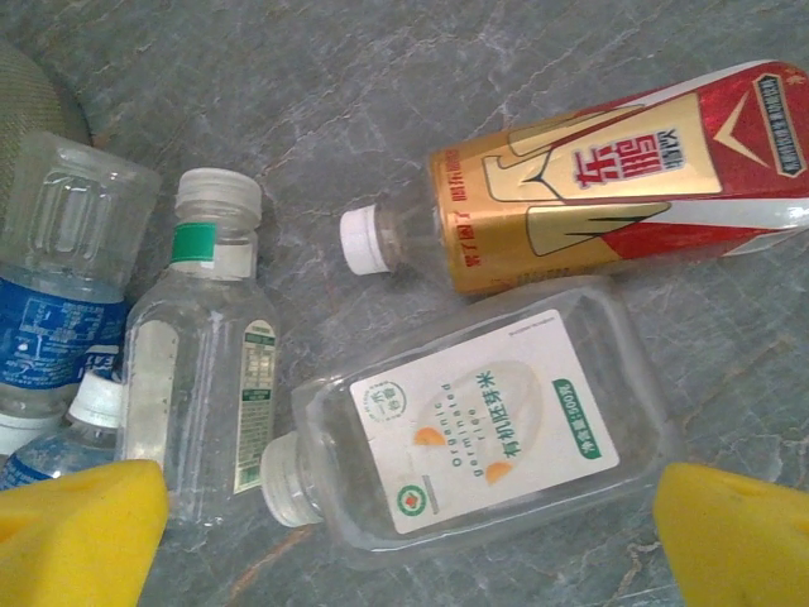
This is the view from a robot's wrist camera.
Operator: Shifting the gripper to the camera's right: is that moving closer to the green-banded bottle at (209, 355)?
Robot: No
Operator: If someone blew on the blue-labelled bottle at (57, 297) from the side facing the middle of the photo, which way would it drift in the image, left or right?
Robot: Left
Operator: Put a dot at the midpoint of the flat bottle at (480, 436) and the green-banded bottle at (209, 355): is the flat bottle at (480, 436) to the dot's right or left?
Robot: Right
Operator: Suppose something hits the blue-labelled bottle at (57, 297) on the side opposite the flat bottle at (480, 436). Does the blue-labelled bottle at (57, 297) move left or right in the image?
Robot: Right
